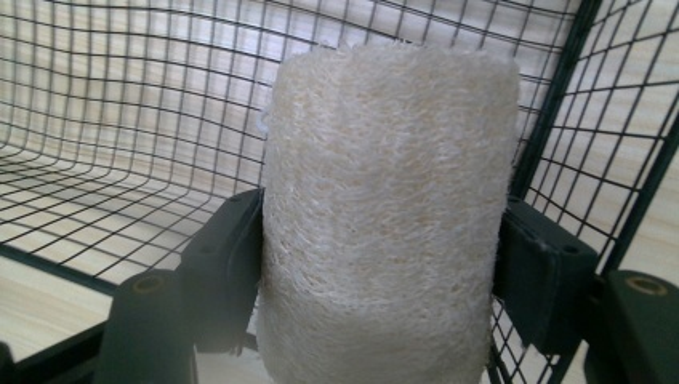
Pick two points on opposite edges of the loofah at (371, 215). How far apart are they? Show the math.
True span ≈ 5.3 cm
Opposite edges: (263, 211), (500, 220)
Span in pixels = √((500 − 263)² + (220 − 211)²) = 237 px
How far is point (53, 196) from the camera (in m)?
0.221
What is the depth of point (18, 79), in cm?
20.8
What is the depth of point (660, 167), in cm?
7.9
